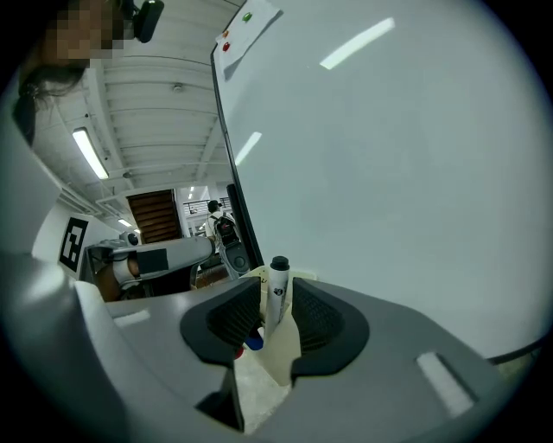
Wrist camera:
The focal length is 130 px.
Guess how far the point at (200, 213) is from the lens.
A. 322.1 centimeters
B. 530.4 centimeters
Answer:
A
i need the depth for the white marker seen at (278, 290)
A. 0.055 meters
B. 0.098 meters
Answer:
B
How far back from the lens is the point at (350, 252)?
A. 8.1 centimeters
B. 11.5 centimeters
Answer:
B
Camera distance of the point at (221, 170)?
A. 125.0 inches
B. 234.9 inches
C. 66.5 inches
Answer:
A
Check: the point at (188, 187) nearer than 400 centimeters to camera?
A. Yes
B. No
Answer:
A
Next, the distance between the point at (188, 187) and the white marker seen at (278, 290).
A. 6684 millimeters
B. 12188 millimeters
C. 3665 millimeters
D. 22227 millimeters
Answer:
C
